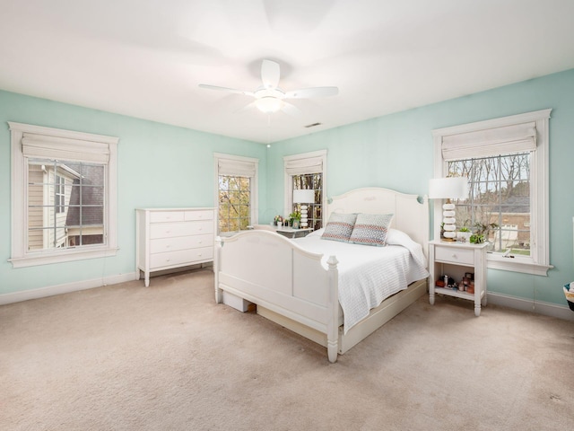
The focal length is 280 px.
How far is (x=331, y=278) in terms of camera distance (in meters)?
2.07

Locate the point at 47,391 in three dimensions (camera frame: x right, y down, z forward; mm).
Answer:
(-1523, 1117, 1793)

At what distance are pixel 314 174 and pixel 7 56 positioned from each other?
416cm

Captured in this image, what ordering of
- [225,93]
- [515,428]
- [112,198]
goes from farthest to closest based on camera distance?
1. [112,198]
2. [225,93]
3. [515,428]

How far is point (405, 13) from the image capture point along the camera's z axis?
6.35 feet

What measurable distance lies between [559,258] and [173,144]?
5279mm

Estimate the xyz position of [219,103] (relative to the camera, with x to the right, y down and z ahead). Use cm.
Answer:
(-88, -145, 365)

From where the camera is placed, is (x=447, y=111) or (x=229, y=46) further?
(x=447, y=111)

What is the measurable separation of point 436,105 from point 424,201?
4.11ft

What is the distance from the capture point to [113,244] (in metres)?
4.13

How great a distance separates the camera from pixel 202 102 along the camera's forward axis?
142 inches

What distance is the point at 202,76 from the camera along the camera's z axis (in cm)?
288

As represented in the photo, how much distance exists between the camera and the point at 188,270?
4.88 meters

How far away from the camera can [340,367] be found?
6.67 feet

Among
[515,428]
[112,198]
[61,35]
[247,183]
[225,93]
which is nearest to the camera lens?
[515,428]

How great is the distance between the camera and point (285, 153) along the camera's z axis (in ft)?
18.6

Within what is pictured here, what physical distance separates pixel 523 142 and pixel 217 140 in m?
4.48

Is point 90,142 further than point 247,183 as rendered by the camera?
No

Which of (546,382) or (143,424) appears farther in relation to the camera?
(546,382)

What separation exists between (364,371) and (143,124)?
14.5 feet

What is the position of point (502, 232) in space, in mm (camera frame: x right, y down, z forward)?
(2548, 196, 3324)

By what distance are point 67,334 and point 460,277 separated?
426 cm

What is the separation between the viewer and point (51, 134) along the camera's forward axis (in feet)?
11.7
